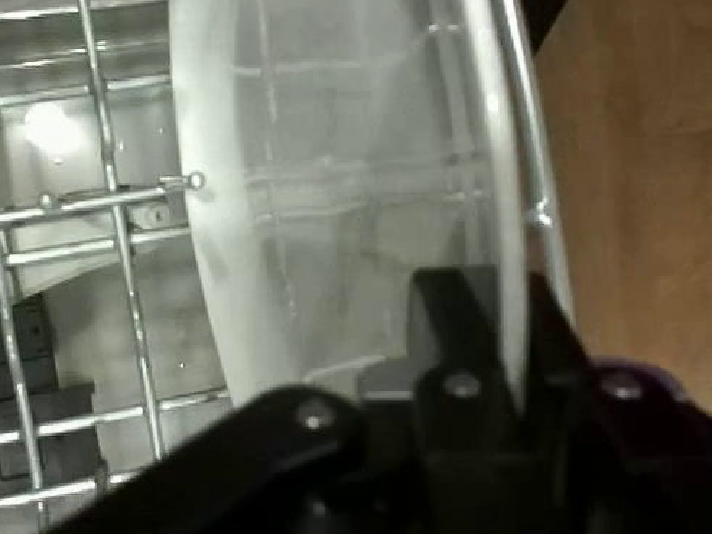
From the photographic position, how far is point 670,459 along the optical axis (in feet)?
0.358

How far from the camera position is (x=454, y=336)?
5.76 inches

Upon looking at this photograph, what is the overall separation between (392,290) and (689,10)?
90.1 centimetres

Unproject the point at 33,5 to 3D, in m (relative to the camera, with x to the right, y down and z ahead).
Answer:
(-0.225, -0.184, 0.725)

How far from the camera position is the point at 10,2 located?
0.722 m

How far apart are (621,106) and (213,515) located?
957mm

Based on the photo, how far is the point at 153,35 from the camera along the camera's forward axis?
29.24 inches

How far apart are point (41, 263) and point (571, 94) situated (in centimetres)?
71.6

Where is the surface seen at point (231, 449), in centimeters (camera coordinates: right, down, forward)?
(-1.3, 2.0, 11.4)

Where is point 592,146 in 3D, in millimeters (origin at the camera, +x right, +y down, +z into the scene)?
(220, -113, 1003)

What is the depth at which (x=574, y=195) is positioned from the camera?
1.003 meters

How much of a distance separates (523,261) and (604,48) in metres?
0.902

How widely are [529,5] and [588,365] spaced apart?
32.82 inches

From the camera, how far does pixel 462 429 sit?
12.1 cm

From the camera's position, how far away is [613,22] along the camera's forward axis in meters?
0.997

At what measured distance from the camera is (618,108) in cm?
100.5

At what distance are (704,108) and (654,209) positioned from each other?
107mm

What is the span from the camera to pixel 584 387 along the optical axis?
0.135 meters

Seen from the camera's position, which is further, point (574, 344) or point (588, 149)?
point (588, 149)
